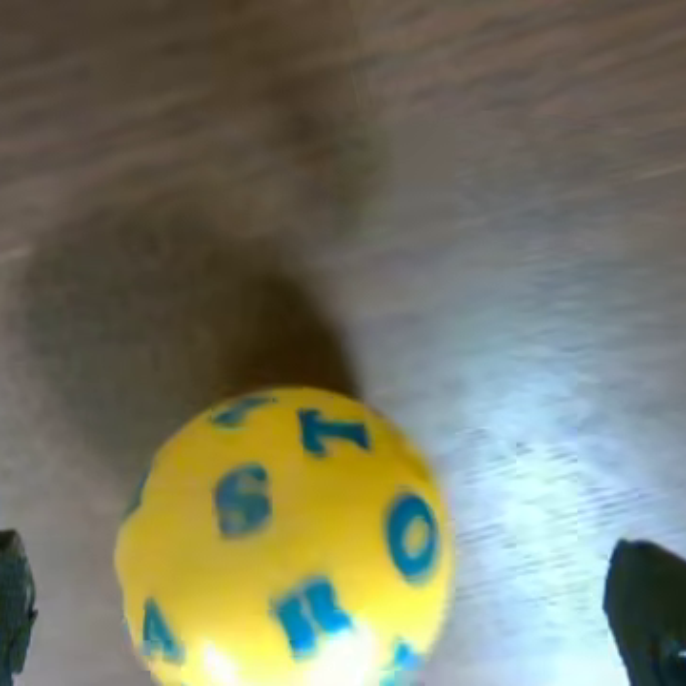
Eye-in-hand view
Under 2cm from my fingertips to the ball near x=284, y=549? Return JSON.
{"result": true}
